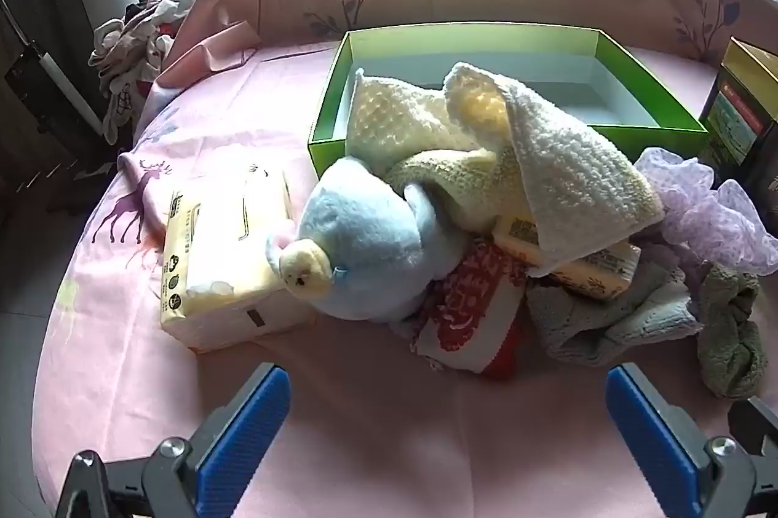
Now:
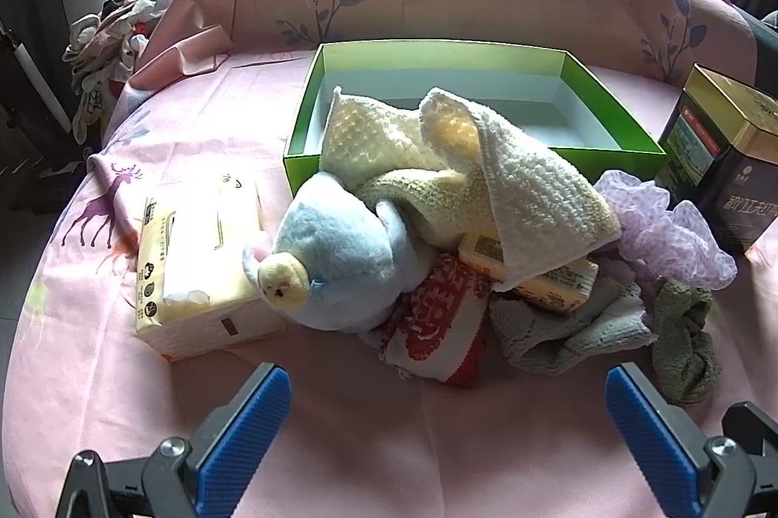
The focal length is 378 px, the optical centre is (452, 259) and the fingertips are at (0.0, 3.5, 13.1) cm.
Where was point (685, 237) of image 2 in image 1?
[732, 218]
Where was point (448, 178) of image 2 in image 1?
[477, 157]
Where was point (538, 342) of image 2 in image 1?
[577, 332]
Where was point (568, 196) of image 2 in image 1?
[607, 174]
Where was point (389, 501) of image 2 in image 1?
[415, 499]
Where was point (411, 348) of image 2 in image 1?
[443, 338]
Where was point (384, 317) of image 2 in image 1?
[415, 307]
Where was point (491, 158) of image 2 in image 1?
[521, 133]
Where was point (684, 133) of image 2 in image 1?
[725, 110]
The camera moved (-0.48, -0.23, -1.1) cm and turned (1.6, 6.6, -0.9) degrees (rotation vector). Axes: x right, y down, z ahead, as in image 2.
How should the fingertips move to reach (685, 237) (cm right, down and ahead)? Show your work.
Match in image 1: (732, 218)
Lens distortion: too large to triangulate
Depth ≈ 18.1 cm
Right of the camera ≈ 13.0 cm
Down from the camera ≈ -1.2 cm
From the fingertips = (right, down, depth) − fingertips = (13.0, -1.2, 18.1) − (0.0, 3.5, 13.1) = (13.0, -4.7, 5.0) cm
Between the fingers? no
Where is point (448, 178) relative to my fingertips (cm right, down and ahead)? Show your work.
Match in image 1: (477, 157)
Lens distortion: too large to triangulate
Depth ≈ 17.2 cm
Right of the camera = (x − centre x) × depth / focal length = (448 − 452) × 17.2 / 378 = -0.2 cm
Down from the camera = (y − centre y) × depth / focal length = (178 − 259) × 17.2 / 378 = -3.7 cm
From the fingertips = (right, down, depth) − fingertips = (-0.2, -3.7, 17.2) − (0.0, 3.5, 13.1) = (-0.2, -7.2, 4.1) cm
Between the fingers? no
